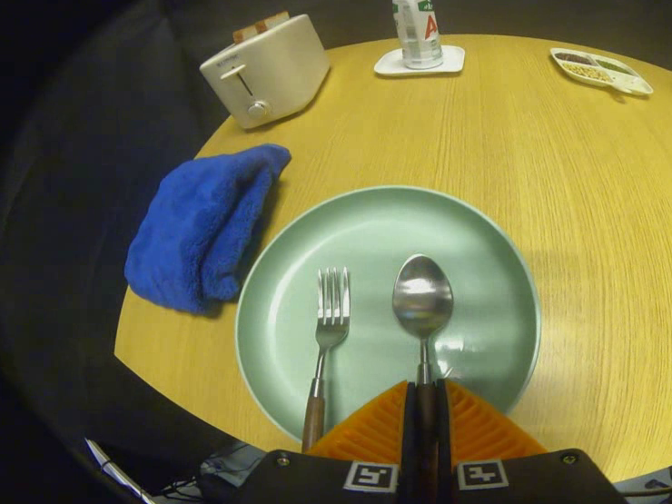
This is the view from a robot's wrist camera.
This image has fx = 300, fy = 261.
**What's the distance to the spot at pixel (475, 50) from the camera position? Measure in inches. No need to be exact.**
14 inches.

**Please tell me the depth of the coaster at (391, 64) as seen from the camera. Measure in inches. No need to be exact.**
15 inches.

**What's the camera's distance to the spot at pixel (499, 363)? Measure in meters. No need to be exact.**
0.13 meters.

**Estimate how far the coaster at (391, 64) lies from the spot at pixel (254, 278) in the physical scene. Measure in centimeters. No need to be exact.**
41 centimeters.

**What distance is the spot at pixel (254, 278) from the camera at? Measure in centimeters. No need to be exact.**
21 centimeters.

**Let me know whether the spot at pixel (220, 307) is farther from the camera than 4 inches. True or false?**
True.

